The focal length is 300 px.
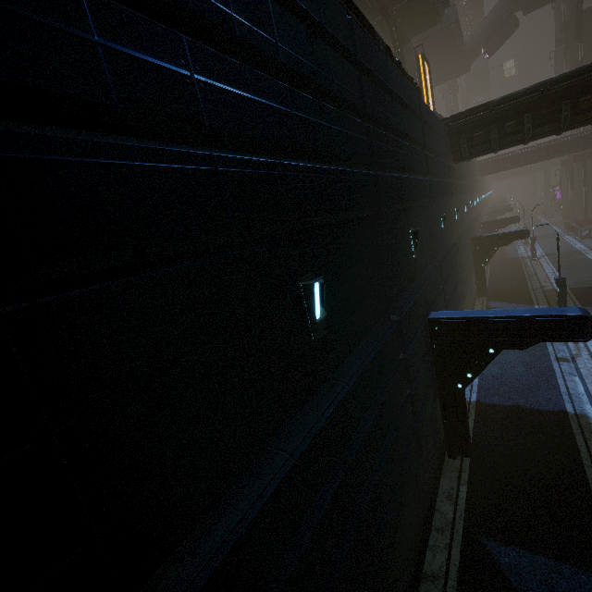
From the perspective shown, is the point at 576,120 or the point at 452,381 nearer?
the point at 452,381

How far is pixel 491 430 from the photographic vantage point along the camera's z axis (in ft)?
34.6

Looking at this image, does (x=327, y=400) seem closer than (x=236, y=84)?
No

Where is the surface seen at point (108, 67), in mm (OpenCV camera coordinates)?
(-1220, -1491, 1928)

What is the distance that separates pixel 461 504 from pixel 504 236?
20.2m

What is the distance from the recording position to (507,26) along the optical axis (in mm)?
37906

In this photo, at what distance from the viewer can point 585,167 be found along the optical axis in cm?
4109

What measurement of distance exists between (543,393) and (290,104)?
14.2m

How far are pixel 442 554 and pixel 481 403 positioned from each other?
6.50m

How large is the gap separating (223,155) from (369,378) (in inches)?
159

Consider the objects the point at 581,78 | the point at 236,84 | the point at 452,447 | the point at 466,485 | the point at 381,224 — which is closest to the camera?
the point at 236,84

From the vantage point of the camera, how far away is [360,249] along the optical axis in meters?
5.65

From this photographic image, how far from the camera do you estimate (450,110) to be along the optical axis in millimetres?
55812

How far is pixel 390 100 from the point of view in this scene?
731 centimetres

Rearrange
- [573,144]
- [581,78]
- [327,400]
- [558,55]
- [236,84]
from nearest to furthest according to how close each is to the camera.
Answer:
[236,84]
[327,400]
[581,78]
[573,144]
[558,55]

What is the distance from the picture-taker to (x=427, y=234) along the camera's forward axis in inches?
428

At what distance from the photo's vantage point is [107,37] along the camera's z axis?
76.2 inches

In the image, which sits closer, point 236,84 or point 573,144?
point 236,84

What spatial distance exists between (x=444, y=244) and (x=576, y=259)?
80.5 feet

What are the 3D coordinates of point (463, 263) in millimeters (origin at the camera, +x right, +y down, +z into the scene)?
(10174, -1990, 17938)

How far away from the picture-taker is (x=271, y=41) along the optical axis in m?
3.41

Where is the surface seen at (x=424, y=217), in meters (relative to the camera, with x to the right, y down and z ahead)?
(4.56, -2.79, 10.55)

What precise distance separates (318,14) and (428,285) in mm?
7398
